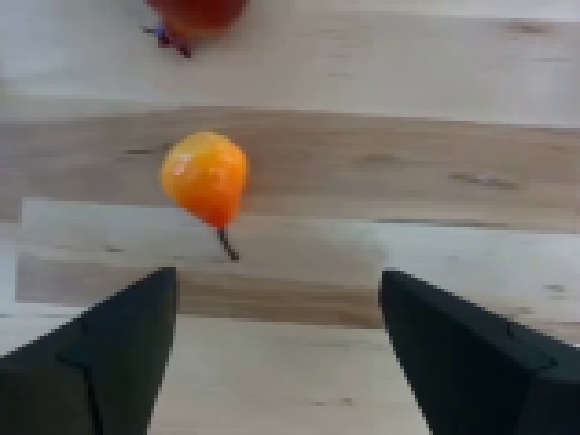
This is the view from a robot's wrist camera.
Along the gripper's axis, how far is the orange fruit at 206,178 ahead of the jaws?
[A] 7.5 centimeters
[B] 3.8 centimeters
B
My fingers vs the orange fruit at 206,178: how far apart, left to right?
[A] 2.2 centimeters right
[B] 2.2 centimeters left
B
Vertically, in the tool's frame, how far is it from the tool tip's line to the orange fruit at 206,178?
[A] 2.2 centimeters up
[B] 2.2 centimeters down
A
